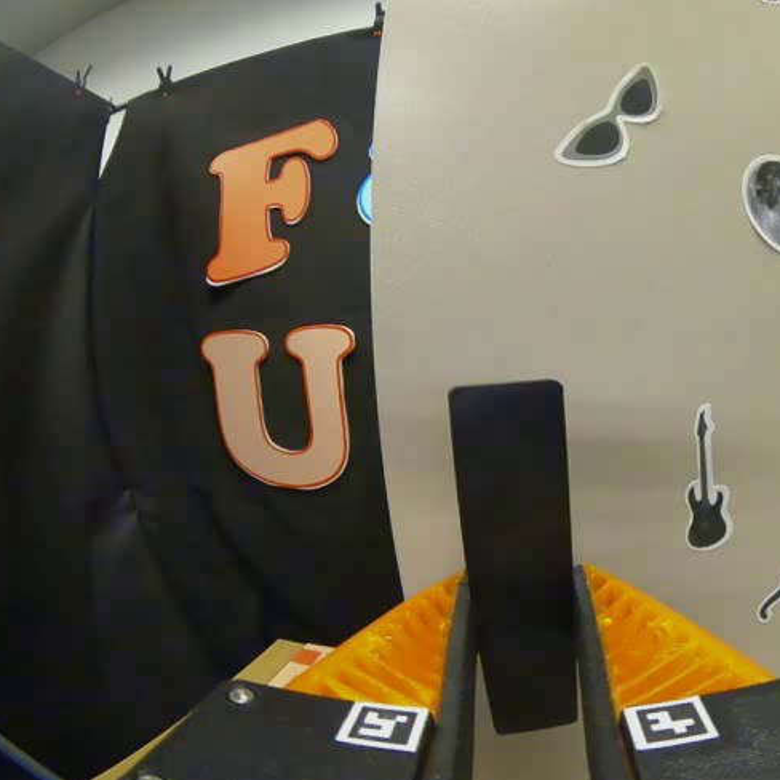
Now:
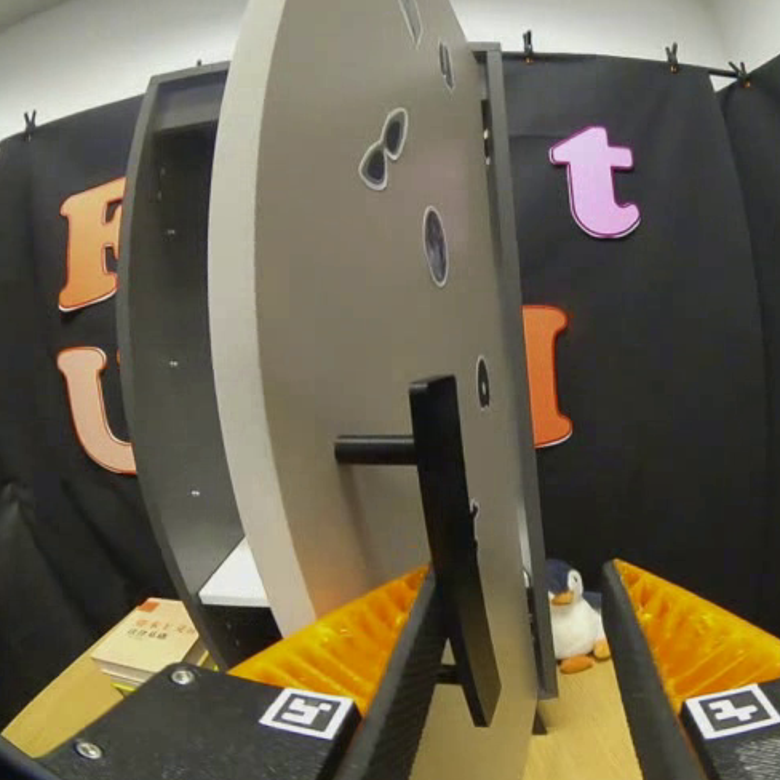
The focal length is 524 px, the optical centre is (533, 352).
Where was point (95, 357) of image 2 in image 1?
[253, 343]
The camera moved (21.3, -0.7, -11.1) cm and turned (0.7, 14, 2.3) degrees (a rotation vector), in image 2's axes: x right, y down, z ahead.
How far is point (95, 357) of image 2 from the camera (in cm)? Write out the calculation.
Same point in image 1: (253, 343)
Lens distortion: too large to triangulate
Depth ~ 75.1 cm
